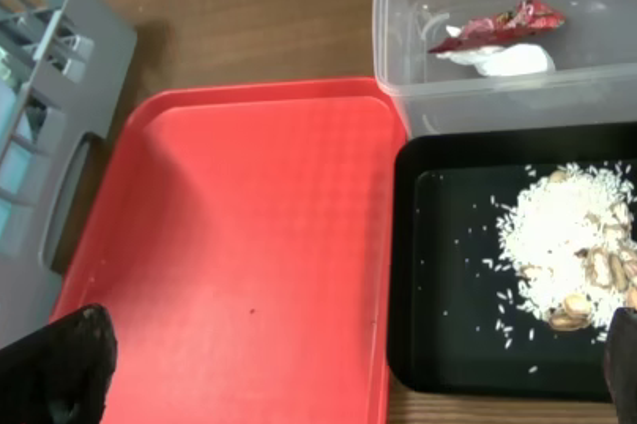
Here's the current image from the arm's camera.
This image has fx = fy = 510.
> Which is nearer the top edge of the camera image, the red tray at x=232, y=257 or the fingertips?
The red tray at x=232, y=257.
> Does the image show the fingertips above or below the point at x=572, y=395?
Above.
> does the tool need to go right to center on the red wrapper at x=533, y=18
Yes.
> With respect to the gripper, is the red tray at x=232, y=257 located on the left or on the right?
Left.
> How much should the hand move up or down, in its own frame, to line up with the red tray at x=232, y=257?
Down 0.198 m.
